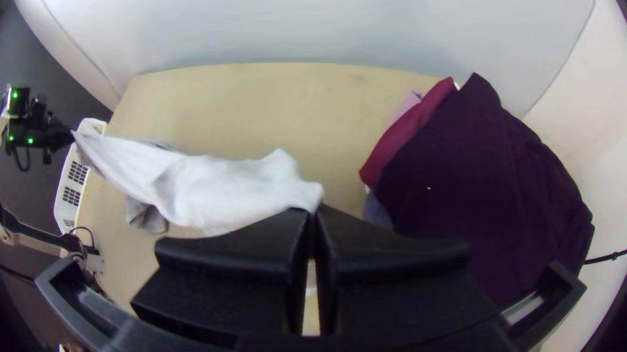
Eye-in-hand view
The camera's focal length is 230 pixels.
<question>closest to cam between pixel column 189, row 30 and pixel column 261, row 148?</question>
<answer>Pixel column 261, row 148</answer>
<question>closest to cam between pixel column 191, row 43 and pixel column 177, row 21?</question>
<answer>Pixel column 177, row 21</answer>
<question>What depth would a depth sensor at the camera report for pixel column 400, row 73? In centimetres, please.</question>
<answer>44.4 centimeters</answer>
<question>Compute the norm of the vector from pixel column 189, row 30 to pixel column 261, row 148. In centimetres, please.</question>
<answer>42.7 centimeters</answer>
